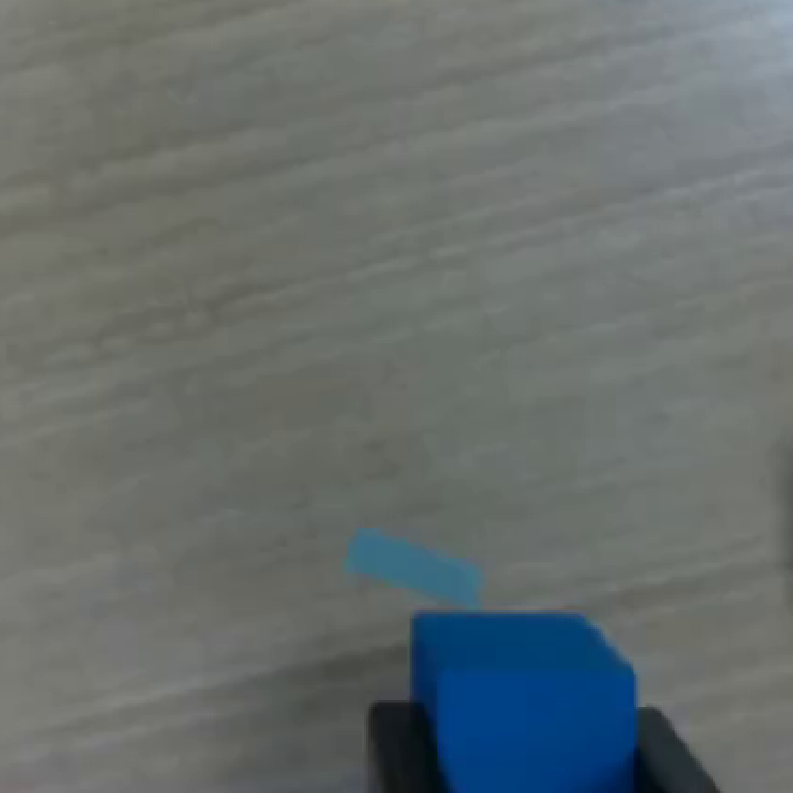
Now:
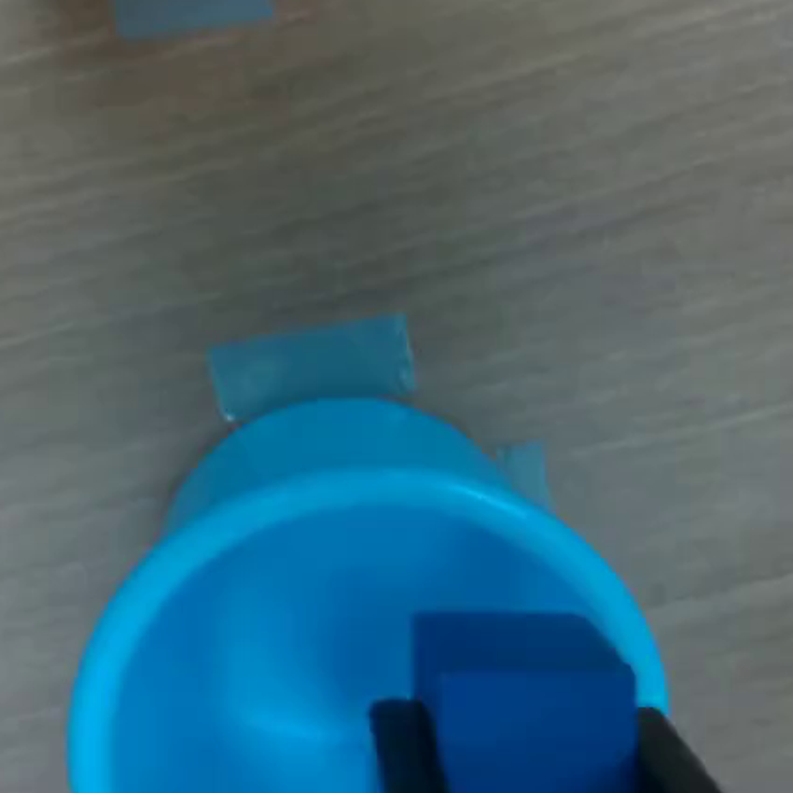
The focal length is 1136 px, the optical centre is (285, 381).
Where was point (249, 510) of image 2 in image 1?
out of view
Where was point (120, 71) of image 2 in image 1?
out of view
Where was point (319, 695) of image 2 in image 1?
out of view
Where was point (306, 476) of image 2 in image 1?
out of view
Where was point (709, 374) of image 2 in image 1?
out of view
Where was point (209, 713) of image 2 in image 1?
out of view
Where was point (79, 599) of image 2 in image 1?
out of view
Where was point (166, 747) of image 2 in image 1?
out of view
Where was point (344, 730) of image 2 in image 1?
out of view
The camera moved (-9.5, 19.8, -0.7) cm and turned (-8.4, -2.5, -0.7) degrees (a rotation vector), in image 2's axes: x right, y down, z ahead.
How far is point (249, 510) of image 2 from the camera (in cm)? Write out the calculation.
In image 1: out of view, so can't triangulate
Depth ≈ 18.0 cm
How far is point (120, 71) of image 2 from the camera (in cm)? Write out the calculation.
In image 1: out of view, so can't triangulate
Depth ≈ 23.2 cm
